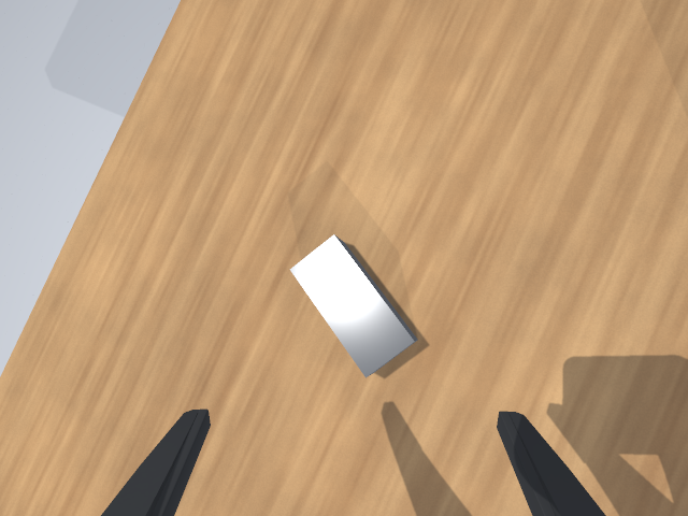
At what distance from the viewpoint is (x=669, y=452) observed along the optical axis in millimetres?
189

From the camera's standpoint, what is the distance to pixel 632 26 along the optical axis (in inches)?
8.51

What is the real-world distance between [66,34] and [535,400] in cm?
188.0

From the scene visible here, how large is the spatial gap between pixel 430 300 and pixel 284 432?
0.321ft

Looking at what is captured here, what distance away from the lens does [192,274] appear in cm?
25.1

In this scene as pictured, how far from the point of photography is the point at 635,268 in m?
0.201

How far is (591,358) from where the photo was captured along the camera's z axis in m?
0.200

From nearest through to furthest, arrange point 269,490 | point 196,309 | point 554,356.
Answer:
point 554,356
point 269,490
point 196,309

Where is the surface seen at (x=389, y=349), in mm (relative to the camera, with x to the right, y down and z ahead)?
(20, 40, 200)

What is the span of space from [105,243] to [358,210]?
151 millimetres

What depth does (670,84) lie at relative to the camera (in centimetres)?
20.9

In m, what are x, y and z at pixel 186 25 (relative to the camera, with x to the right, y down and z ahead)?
(-0.095, -0.141, 0.276)

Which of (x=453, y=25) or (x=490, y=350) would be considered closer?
(x=490, y=350)

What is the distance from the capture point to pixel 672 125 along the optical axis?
0.676 ft

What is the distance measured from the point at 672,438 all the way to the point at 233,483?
7.86 inches

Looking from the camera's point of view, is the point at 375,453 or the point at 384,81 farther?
the point at 384,81

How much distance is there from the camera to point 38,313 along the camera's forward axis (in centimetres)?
27.1

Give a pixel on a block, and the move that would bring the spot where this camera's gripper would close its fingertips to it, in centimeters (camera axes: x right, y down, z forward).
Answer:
(353, 305), offset (0.2, -1.7, 9.5)
